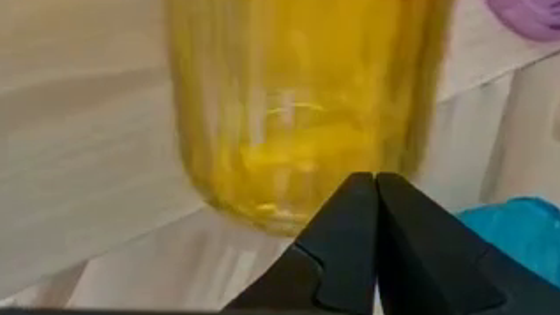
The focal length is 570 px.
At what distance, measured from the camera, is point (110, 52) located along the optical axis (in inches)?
8.13

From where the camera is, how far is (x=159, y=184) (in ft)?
0.675

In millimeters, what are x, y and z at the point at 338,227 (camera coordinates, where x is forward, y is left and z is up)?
(80, -8, -10)

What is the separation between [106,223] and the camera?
201mm

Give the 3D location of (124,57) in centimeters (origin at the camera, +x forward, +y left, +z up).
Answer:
(20.8, 5.5, 3.6)

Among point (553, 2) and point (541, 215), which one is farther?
point (541, 215)

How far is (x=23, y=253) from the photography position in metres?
0.194

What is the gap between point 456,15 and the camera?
241mm

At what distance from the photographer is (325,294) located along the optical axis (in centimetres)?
6.3

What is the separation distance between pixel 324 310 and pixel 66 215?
0.514 ft

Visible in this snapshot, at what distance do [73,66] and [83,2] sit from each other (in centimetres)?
2.4

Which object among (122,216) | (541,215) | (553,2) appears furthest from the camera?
(541,215)

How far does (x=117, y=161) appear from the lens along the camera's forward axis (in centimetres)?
20.3

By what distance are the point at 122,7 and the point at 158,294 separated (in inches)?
7.39

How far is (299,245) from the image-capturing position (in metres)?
0.075

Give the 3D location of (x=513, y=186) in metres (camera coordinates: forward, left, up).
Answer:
(0.406, -0.169, -0.021)

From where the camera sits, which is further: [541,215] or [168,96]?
[541,215]

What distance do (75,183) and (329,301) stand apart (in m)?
0.156

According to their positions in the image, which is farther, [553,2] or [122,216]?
[553,2]

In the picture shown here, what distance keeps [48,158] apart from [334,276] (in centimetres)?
15.6

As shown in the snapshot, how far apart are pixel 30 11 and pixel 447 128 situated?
286 millimetres

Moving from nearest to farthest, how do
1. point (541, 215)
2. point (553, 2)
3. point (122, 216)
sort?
1. point (122, 216)
2. point (553, 2)
3. point (541, 215)

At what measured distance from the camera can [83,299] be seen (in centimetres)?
33.0
